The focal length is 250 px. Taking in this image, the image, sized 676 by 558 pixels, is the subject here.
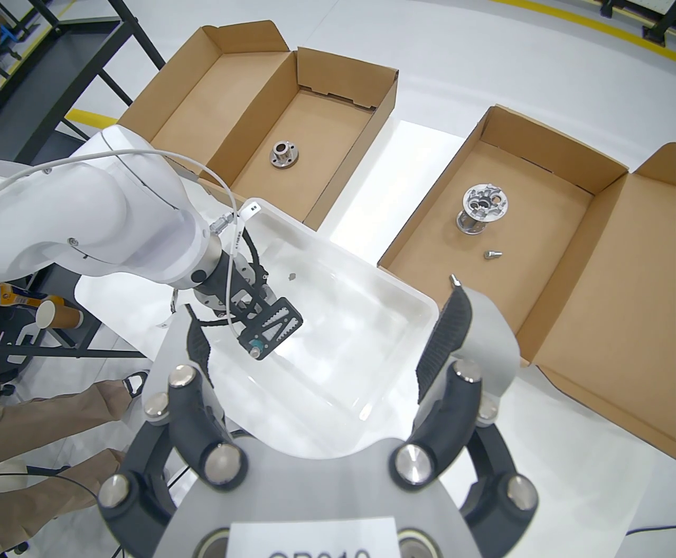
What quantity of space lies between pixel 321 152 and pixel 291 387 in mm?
402

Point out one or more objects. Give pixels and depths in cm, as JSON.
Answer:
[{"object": "white tub", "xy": [422, 304], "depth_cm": 30.3}]

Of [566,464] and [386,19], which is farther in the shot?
[386,19]

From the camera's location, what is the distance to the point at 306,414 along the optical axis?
368mm

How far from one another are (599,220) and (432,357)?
412 mm

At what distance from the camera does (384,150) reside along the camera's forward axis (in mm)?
449

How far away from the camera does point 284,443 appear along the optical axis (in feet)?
1.18

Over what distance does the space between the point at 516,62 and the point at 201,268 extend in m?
1.60

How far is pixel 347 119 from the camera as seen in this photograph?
468mm

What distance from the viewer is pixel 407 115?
109.3 cm

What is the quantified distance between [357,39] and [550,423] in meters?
1.70

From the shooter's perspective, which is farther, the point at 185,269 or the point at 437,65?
the point at 437,65

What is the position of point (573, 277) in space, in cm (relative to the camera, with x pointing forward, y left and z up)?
(30.1, -30.2, 0.0)

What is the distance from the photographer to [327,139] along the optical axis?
1.526ft

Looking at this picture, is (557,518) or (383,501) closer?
(383,501)

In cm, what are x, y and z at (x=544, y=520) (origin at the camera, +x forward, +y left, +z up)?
(29.0, -27.0, -30.5)

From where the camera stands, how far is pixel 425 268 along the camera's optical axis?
387 mm

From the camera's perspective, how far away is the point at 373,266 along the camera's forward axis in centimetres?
32.1
